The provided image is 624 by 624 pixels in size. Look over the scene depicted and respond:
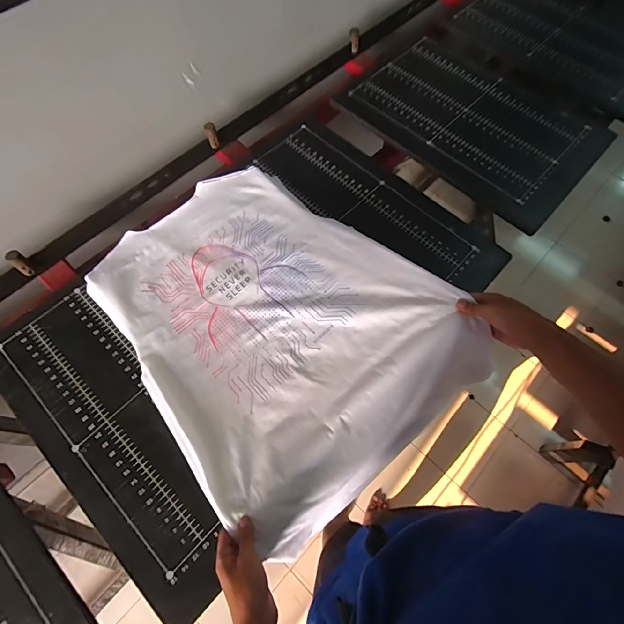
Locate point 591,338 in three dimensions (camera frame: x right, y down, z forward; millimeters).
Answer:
(1300, 123, 1706)

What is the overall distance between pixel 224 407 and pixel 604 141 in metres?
1.077

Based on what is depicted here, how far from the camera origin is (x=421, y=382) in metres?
0.595

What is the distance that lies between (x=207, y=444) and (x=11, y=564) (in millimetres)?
328

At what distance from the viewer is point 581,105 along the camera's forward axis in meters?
0.987

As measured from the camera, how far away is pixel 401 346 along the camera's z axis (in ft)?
1.914

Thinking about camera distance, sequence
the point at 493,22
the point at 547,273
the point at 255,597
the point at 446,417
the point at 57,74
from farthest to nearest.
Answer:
the point at 547,273 → the point at 446,417 → the point at 493,22 → the point at 57,74 → the point at 255,597

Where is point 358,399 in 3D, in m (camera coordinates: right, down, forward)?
(0.073, 0.137, 0.576)

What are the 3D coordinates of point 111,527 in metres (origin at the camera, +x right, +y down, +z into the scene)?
(-0.306, 0.328, 0.559)

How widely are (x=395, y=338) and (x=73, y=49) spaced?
0.771 meters

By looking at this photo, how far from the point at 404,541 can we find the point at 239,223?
2.069ft

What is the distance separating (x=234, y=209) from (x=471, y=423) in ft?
4.347

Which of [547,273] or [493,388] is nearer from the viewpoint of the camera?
[493,388]

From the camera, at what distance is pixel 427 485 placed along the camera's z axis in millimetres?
1435

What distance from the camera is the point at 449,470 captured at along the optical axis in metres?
1.464

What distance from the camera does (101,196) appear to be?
793mm

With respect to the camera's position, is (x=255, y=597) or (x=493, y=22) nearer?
(x=255, y=597)

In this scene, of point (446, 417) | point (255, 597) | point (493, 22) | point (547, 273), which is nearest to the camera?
point (255, 597)

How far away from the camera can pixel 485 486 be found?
1455 mm

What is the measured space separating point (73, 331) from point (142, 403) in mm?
203

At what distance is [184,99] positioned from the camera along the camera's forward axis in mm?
841

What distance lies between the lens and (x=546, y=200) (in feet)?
2.782

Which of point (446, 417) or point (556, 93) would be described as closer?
point (556, 93)
